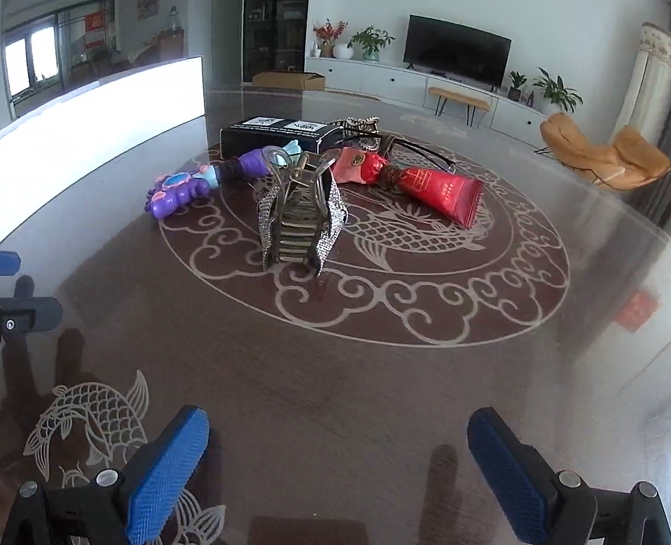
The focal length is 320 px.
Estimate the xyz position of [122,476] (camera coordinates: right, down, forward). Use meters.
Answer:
(-0.056, 0.050, 0.058)

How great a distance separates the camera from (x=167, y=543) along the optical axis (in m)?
0.073

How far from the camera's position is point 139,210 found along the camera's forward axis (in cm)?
22.8

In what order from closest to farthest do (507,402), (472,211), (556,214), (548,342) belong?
(507,402) → (548,342) → (472,211) → (556,214)

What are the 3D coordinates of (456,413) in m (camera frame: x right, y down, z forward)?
(0.053, 0.060, 0.124)

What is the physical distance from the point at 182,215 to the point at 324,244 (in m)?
0.121

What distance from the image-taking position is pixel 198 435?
97mm

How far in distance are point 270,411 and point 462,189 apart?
0.695ft

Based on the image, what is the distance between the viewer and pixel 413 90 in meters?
2.472

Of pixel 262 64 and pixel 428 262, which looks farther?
pixel 262 64

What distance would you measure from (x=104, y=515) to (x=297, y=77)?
3.170m

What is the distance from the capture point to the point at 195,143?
0.342m

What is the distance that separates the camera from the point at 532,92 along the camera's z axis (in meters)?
2.087

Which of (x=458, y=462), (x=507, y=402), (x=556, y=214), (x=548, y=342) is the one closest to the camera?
(x=458, y=462)

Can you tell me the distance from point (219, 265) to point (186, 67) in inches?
15.11

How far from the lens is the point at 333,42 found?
2.606 meters

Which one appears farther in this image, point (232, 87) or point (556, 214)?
point (232, 87)

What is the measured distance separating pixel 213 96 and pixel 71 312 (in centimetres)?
58.6

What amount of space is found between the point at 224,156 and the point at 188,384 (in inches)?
9.43

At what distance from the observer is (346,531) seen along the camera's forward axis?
3.38 inches

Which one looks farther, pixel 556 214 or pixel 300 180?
pixel 556 214

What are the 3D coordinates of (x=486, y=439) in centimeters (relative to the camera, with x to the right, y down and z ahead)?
(5.1, 5.4, 9.0)

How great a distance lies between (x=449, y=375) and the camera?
5.43 inches
